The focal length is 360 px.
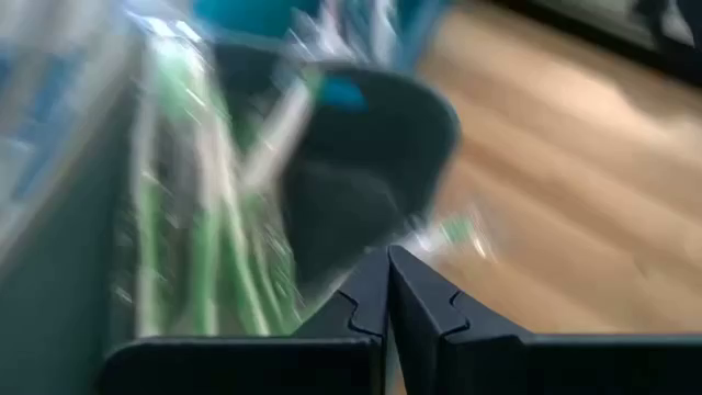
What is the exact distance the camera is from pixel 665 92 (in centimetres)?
24.7

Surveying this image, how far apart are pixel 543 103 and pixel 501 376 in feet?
0.816

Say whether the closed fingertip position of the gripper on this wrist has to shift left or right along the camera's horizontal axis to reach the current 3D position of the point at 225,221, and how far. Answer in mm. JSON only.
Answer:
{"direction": "left", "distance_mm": 61}

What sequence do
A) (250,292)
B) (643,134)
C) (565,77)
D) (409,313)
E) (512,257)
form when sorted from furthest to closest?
(565,77) > (643,134) > (512,257) > (250,292) > (409,313)

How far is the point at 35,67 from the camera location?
17.9 centimetres

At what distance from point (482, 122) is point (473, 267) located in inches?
3.95

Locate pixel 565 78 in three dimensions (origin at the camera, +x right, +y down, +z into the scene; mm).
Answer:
(149, -85, 254)

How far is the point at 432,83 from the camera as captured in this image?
9.99 inches

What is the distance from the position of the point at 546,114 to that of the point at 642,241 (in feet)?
0.319

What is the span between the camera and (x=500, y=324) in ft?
0.197

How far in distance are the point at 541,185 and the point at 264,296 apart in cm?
17.7

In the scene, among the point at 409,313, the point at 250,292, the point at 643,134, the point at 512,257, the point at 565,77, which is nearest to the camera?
the point at 409,313

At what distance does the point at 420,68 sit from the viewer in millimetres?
261

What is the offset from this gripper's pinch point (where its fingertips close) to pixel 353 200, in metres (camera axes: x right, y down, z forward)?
(-0.013, -0.016, 0.083)

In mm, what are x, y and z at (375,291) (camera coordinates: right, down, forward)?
(4, 20, 73)

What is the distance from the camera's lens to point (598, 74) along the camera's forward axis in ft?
0.837

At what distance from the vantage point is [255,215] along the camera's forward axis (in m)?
0.140

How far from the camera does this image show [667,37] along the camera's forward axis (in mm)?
250

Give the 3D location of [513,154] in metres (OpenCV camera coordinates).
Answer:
(0.101, -0.027, 0.229)

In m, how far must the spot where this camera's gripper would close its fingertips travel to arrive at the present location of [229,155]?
0.078

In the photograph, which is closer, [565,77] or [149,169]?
[149,169]

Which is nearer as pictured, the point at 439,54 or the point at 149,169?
the point at 149,169

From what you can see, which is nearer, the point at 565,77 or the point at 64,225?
the point at 64,225

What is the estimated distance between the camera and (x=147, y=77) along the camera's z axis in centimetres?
14.9

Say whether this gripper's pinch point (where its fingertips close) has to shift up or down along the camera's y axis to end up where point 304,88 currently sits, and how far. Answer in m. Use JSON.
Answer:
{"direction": "up", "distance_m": 0.065}

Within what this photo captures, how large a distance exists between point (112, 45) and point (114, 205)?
0.074 m

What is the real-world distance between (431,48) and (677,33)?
0.171 m
